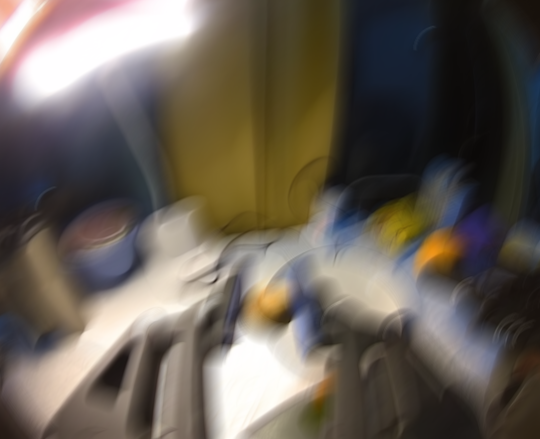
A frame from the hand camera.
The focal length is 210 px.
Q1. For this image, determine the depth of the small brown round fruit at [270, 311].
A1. About 9.0 cm.

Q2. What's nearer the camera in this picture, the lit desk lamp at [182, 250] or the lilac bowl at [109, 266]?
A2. It looks like the lilac bowl is nearer.

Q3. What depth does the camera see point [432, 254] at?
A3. Roughly 12.7 cm from the viewpoint.

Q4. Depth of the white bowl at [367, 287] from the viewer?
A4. It's about 25.3 cm away.

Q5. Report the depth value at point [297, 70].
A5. Roughly 23.1 cm.

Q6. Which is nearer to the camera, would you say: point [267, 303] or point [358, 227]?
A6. Point [267, 303] is in front.

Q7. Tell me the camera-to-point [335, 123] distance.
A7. That's 27.2 cm.

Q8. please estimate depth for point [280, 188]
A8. Roughly 33.7 cm from the viewpoint.

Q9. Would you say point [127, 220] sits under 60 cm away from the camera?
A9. Yes

